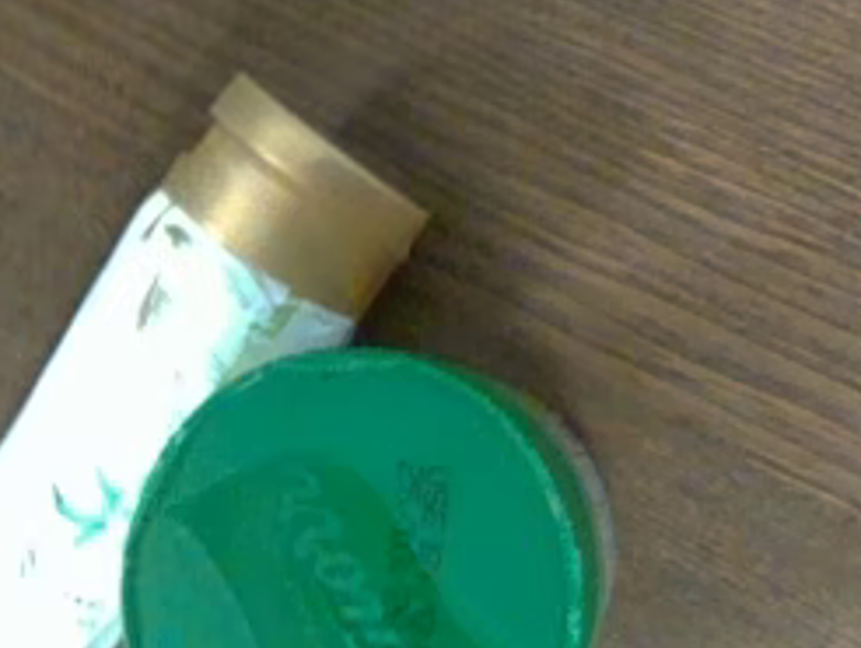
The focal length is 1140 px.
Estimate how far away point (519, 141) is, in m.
0.246
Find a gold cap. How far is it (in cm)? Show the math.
Position in the image: (264, 180)
Edge pixels: (205, 138), (386, 276)
Span in pixels = √((386 − 205)² + (276 − 138)²) = 228 px
Actual span ≈ 4.3 cm
Distance = focal length × actual span / span in pixels = 1140 × 4.3 / 228 = 21.5 cm
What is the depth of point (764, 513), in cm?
22.2
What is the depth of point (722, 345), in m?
0.229
